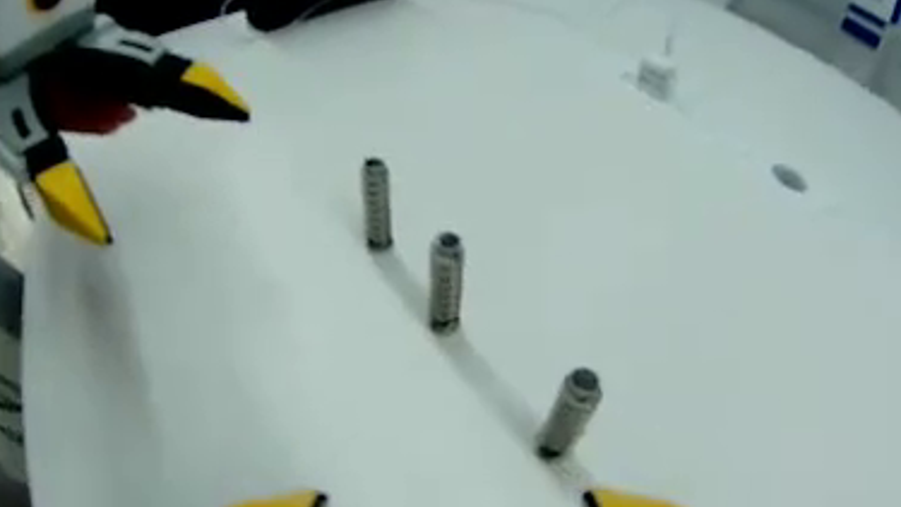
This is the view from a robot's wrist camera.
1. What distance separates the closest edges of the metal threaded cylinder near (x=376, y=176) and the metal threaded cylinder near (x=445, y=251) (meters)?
0.059
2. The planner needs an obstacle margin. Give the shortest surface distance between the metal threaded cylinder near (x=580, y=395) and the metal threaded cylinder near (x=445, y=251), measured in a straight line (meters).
0.072
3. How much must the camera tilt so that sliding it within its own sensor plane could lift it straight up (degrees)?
44
